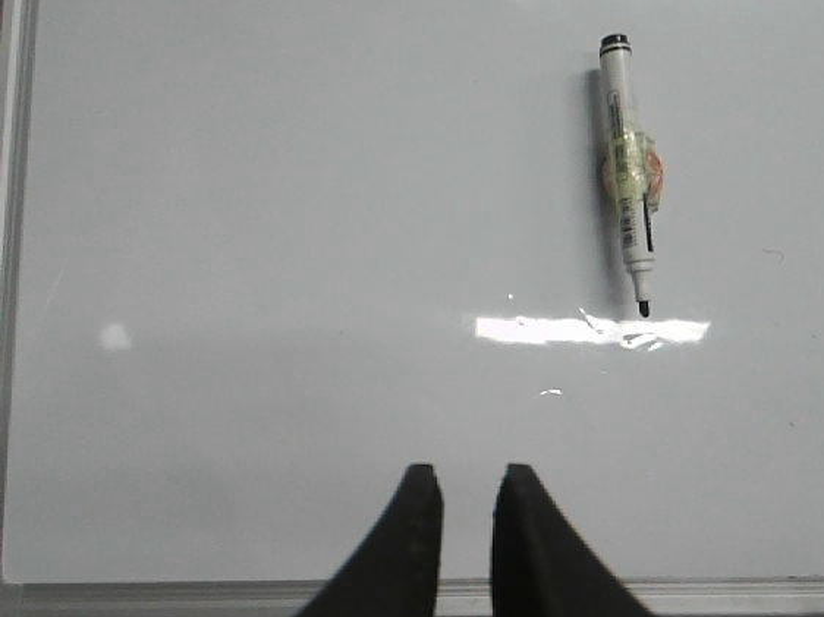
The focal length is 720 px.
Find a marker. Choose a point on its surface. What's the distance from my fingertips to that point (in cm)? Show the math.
Where the fingertips would meet: pixel (467, 516), depth ~ 11.6 cm
Marker: pixel (626, 141), depth ~ 33.9 cm
Ahead = object depth - fingertip depth = 33.9 - 11.6 = 22.3 cm
Right of the fingertips ~ 7.4 cm
Down from the fingertips ~ -11.2 cm
Distance = sqrt(ahead**2 + right**2 + down**2) = sqrt(22.3**2 + 7.4**2 + (-11.2)**2) = 26.0 cm
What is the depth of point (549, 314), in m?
0.358
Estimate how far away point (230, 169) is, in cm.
35.7
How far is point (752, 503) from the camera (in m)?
0.357
